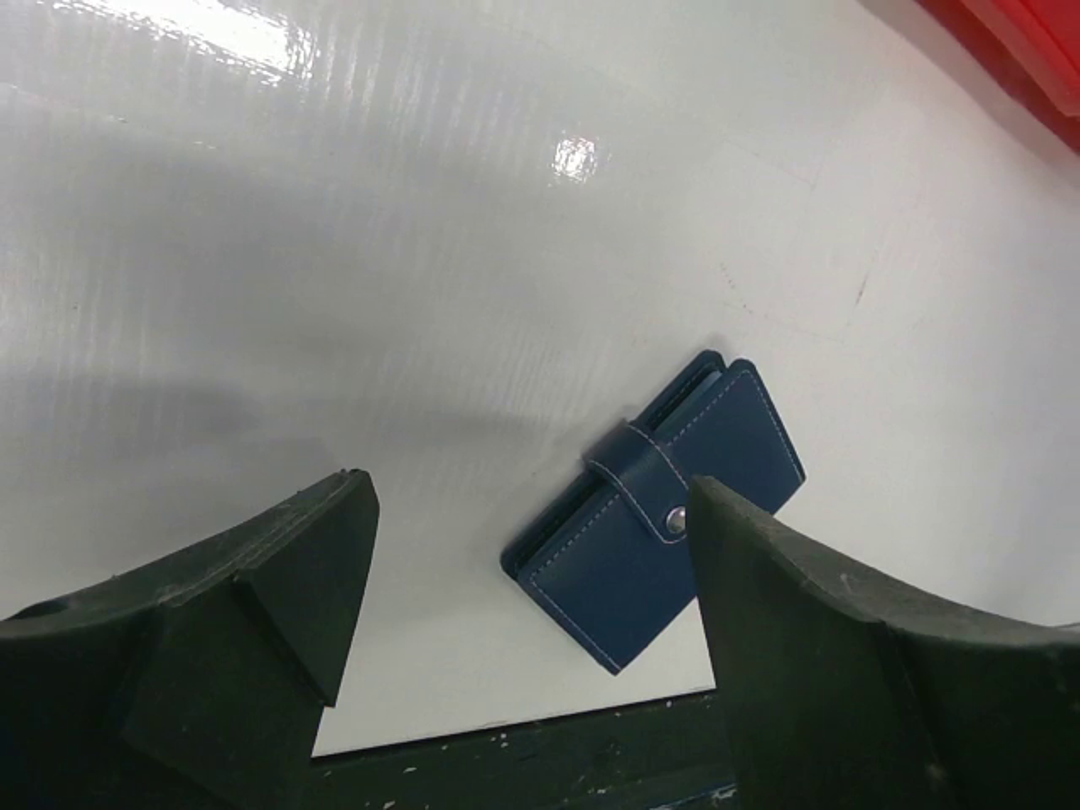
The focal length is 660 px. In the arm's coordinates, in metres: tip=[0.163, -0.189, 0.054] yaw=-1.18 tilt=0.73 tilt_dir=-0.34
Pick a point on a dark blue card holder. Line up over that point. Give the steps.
Dark blue card holder: at (601, 561)
Spot straight below the gripper: (438, 416)
Error right in the image ~ 0.046 m
Error up in the image ~ -0.054 m
Image right, in the arm's axes = (cos(yaw), sin(yaw)) = (cos(-1.18), sin(-1.18)) = (0.381, -0.925)
Image up, in the arm's axes = (-sin(yaw), cos(yaw)) = (0.925, 0.381)
Move = error right * image right + error up * image up = 0.046 * (0.381, -0.925) + (-0.054) * (0.925, 0.381) = (-0.032, -0.063) m
Target = tip + move = (0.163, -0.189) + (-0.032, -0.063) = (0.131, -0.252) m
Distance to move = sqrt((-0.032)**2 + (-0.063)**2) = 0.071 m
Already lined up (within 0.02 m)? 0.071 >= 0.02, so no
